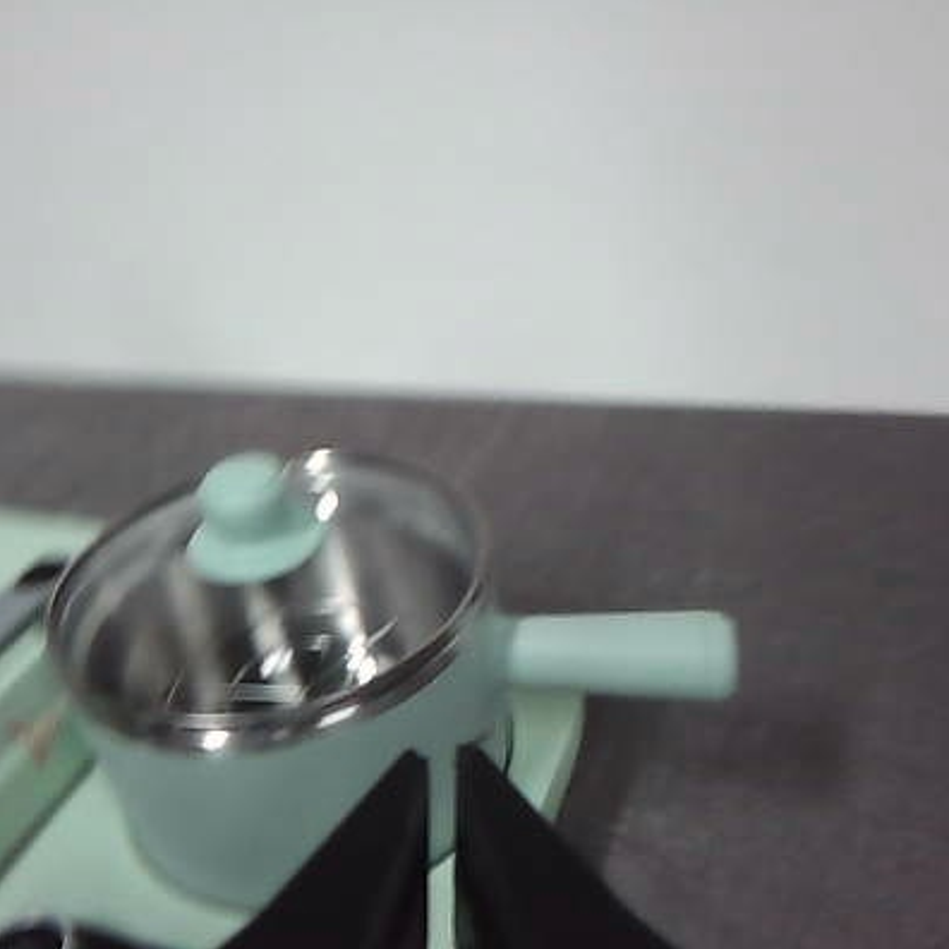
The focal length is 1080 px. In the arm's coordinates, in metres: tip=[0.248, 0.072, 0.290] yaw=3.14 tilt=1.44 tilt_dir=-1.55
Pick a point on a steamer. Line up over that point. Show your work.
Steamer: pixel (286, 804)
Spot straight below the gripper: below the image
Gap right in the image ≈ -0.073 m
Gap up in the image ≈ 0.161 m
Image right, in the arm's axes = (cos(yaw), sin(yaw)) = (cos(3.14), sin(3.14)) = (-1.000, 0.002)
Image up, in the arm's axes = (-sin(yaw), cos(yaw)) = (-0.002, -1.000)
Move = gap right * image right + gap up * image up = -0.073 * (-1.000, 0.002) + 0.161 * (-0.002, -1.000) = (0.073, -0.161) m
Target = tip + move = (0.248, 0.072) + (0.073, -0.161) = (0.321, -0.089) m
Distance to move = sqrt(0.073^2 + (-0.161)^2) = 0.177 m
Lined up to begin with (within 0.02 m)? 0.177 >= 0.02, so no
